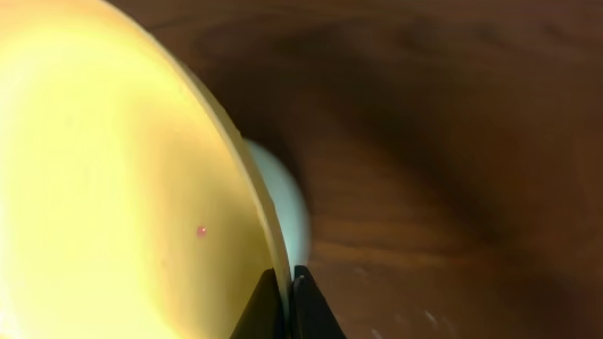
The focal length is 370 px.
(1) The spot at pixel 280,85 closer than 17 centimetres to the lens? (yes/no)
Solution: No
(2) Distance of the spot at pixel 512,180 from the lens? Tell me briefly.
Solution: The spot at pixel 512,180 sits 40.0 centimetres from the camera.
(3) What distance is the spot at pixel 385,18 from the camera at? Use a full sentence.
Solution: The camera sees the spot at pixel 385,18 at a depth of 44.5 centimetres.
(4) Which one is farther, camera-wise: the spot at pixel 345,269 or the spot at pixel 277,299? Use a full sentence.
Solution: Between the spot at pixel 345,269 and the spot at pixel 277,299, the one lying at greater depth is the spot at pixel 345,269.
